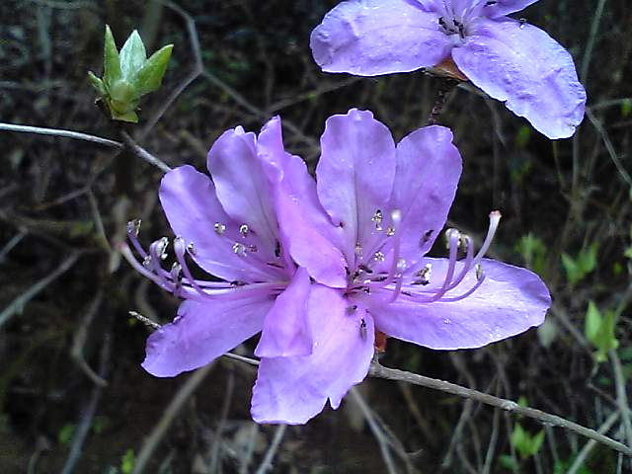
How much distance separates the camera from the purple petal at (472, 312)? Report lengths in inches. 8.6 in
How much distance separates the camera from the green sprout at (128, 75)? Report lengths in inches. 9.4 in
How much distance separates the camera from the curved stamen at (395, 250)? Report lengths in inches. 8.5 in
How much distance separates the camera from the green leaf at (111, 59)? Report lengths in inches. 9.3 in
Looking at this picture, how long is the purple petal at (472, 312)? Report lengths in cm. 3.1 cm
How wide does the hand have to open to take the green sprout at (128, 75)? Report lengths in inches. 0.6 in
